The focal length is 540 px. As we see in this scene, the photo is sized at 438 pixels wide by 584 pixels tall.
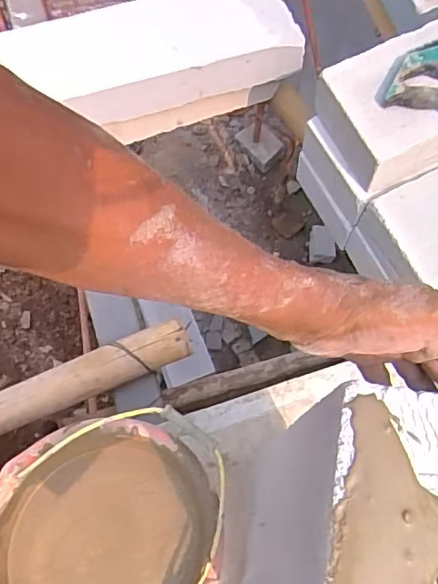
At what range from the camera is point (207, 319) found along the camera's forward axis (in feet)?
8.277

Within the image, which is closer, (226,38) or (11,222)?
(11,222)

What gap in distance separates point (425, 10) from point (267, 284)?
3.586 ft

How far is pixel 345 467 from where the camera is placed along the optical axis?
0.279 meters

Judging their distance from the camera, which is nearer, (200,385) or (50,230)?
(50,230)

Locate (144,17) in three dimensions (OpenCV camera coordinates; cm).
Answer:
(-13.8, -51.4, 103.6)

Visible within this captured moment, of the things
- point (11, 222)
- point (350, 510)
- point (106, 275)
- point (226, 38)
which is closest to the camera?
point (11, 222)

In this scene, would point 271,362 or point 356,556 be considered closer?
point 356,556

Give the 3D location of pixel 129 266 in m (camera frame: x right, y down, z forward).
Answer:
(-0.040, -0.011, 0.240)

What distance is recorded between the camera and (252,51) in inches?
39.84

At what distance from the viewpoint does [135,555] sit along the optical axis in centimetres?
65.0

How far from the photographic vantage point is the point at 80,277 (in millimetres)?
245

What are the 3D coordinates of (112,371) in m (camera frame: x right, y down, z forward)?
(-0.189, 0.142, 0.952)

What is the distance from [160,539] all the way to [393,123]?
0.687m

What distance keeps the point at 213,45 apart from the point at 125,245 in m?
0.899

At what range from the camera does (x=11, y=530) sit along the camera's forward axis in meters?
0.649

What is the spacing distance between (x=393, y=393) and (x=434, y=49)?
740 mm

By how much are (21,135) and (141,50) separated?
0.942 metres

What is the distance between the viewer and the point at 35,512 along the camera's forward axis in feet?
2.171

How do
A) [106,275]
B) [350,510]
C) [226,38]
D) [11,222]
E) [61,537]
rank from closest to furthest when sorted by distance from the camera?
1. [11,222]
2. [106,275]
3. [350,510]
4. [61,537]
5. [226,38]

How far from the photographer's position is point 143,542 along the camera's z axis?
657mm

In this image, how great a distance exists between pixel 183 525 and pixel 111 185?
1.823 feet

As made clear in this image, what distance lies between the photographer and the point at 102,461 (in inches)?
27.15
